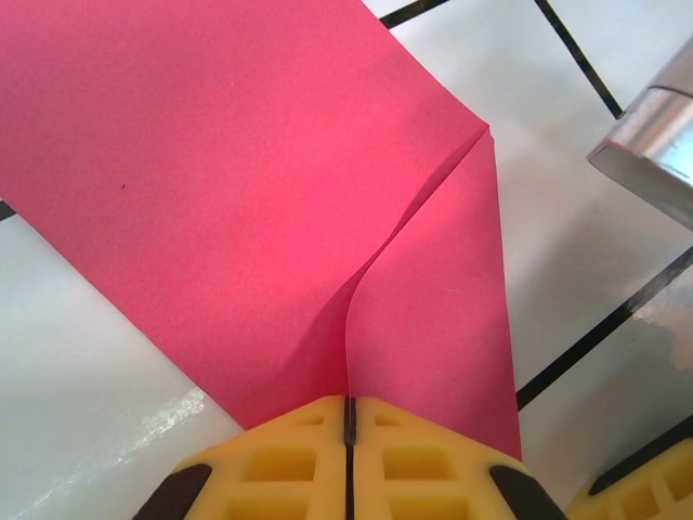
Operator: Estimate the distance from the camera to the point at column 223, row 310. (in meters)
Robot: roughly 0.095 meters
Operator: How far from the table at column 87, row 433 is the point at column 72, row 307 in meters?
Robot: roughly 0.026 meters
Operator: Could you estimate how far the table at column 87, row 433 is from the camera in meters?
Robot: roughly 0.087 meters
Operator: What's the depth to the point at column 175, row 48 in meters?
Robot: roughly 0.103 meters
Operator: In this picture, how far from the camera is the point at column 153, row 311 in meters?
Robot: roughly 0.092 meters
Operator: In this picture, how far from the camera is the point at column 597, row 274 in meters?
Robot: roughly 0.115 meters
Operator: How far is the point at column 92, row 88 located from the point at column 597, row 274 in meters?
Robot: roughly 0.134 meters
